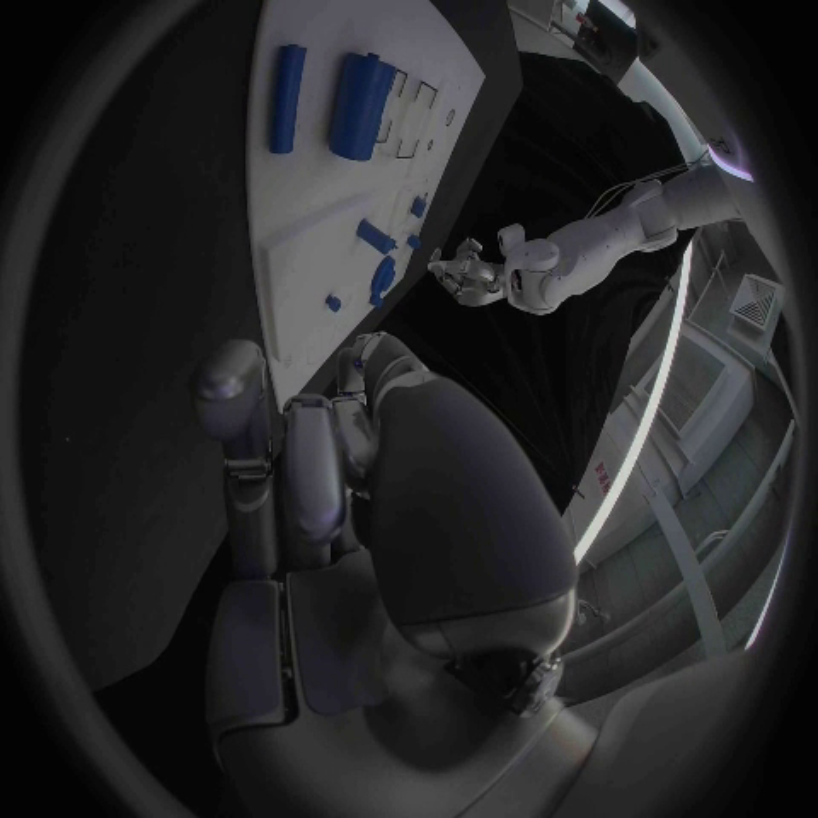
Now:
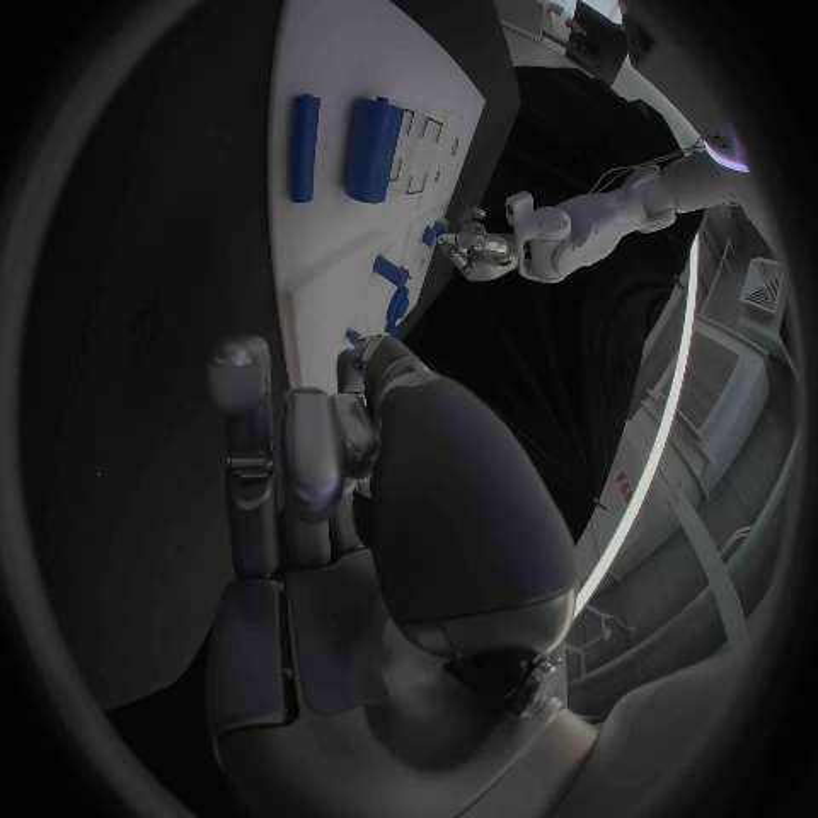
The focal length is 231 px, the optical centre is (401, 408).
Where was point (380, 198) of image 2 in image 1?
[367, 156]
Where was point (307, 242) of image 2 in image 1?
[287, 198]
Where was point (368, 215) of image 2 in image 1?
[354, 176]
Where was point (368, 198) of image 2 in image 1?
[354, 155]
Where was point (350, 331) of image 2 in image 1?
[330, 297]
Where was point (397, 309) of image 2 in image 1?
[382, 280]
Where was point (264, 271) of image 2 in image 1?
[240, 227]
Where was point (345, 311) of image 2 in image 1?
[325, 274]
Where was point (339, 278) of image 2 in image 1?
[320, 239]
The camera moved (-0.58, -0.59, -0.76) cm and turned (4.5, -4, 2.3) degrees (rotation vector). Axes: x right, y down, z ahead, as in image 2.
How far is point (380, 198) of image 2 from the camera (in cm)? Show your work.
In image 1: (367, 156)
Lens distortion: too large to triangulate
Estimated depth ≈ 14.2 cm
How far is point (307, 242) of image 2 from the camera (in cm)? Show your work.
In image 1: (287, 198)
Lens distortion: too large to triangulate
Estimated depth ≈ 14.6 cm
